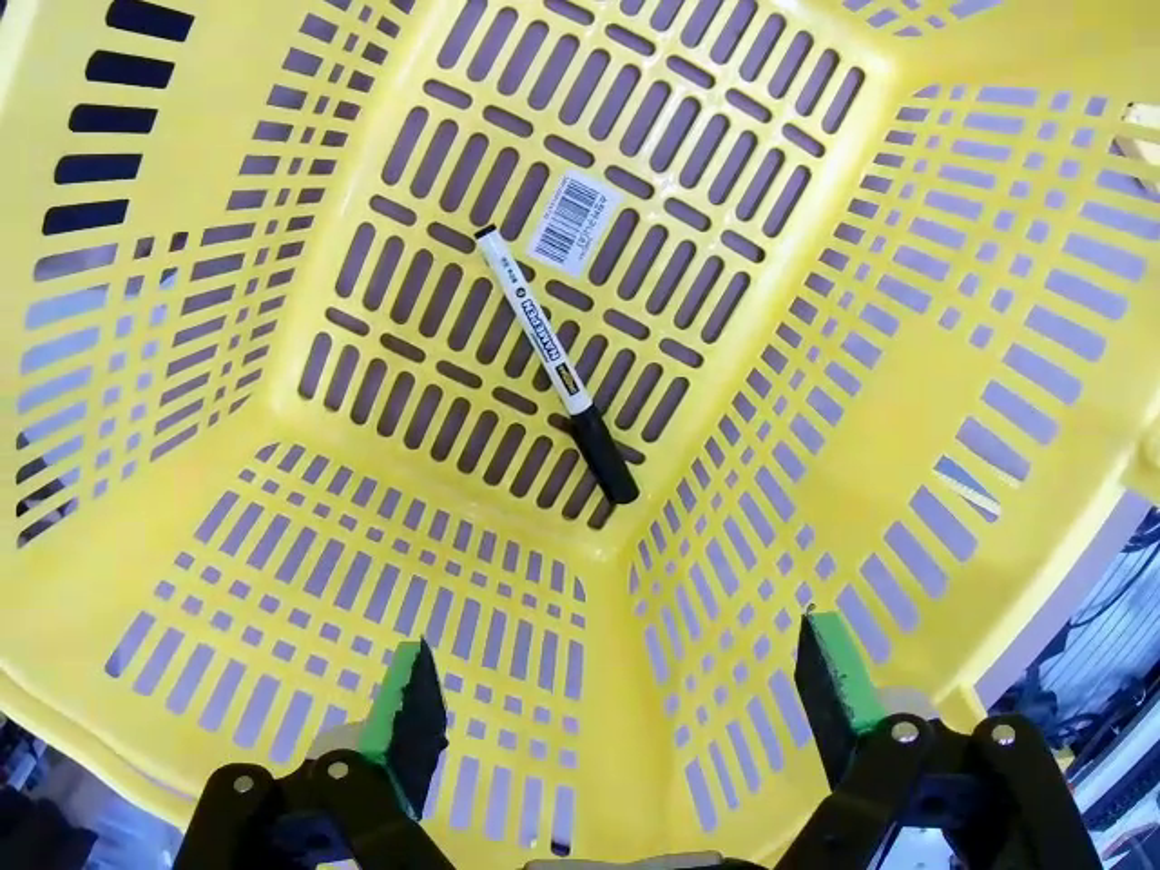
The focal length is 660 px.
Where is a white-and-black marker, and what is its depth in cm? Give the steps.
Pixel: (555, 361)
Endpoints: (485, 229), (627, 503)
Span in the image = √((627 - 485)² + (503 - 229)²) = 309 px
Physical span ≈ 13.6 cm
Depth = focal length × physical span / span in the image = 660 × 13.6 / 309 = 29.0 cm
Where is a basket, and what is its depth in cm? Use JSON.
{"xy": [46, 599], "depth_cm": 15.0}
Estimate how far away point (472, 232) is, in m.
0.26
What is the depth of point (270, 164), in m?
0.19
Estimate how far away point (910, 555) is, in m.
0.16
